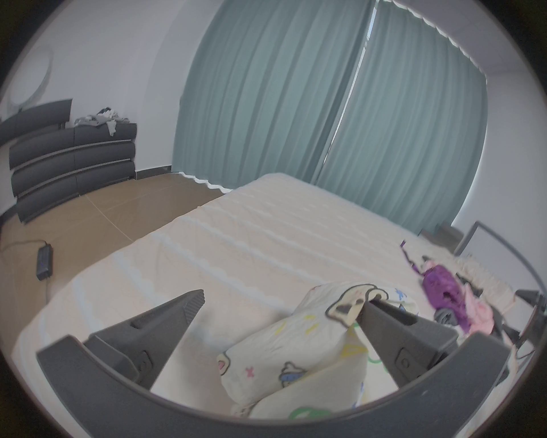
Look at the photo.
Is the spot at pixel [276, 310] farther from the camera than the spot at pixel [313, 160], or is it the other way around?
a. the spot at pixel [313, 160]
b. the spot at pixel [276, 310]
a. the spot at pixel [313, 160]
Of the spot at pixel [333, 258] and the spot at pixel [307, 284], which one is farther from the camera?
a. the spot at pixel [307, 284]
b. the spot at pixel [333, 258]
b. the spot at pixel [333, 258]
Depth to the spot at pixel [345, 245], please.
a. 63.8 centimetres
b. 21.8 centimetres
c. 12.7 centimetres
d. 37.3 centimetres
d. 37.3 centimetres
Which is more close to camera, the spot at pixel [371, 176] or the spot at pixel [210, 266]?
a. the spot at pixel [371, 176]
b. the spot at pixel [210, 266]
b. the spot at pixel [210, 266]
Not the pixel distance, the real one: how far is the spot at pixel [210, 266] from the spot at pixel [313, 160]?
a. 49.7 centimetres
b. 77.3 centimetres
c. 120.4 centimetres
c. 120.4 centimetres
